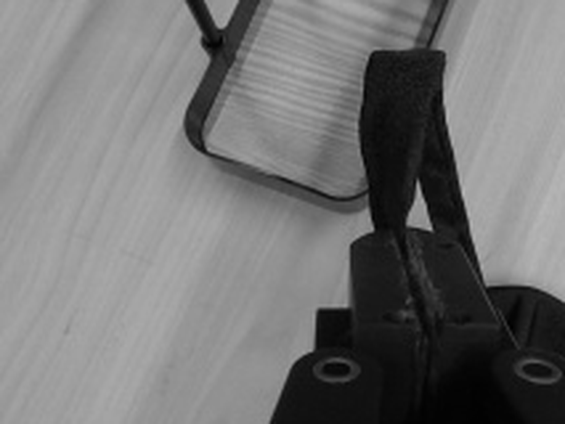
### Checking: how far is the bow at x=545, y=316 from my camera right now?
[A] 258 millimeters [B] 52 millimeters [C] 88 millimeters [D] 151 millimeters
[A] 258 millimeters

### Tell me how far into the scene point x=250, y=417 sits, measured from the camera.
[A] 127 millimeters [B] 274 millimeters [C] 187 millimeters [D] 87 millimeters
[B] 274 millimeters

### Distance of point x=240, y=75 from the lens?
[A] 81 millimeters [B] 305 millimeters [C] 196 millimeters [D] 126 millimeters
[B] 305 millimeters

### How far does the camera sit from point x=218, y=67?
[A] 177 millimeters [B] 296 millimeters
[B] 296 millimeters

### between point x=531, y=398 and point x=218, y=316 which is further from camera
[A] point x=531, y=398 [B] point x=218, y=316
[B] point x=218, y=316

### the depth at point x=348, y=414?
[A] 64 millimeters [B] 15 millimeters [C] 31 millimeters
[A] 64 millimeters

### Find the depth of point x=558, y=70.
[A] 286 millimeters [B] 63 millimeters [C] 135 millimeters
[A] 286 millimeters

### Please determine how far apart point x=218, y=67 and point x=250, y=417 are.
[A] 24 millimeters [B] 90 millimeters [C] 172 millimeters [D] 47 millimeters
[C] 172 millimeters

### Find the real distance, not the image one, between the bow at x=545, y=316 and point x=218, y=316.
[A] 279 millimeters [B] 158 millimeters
[B] 158 millimeters

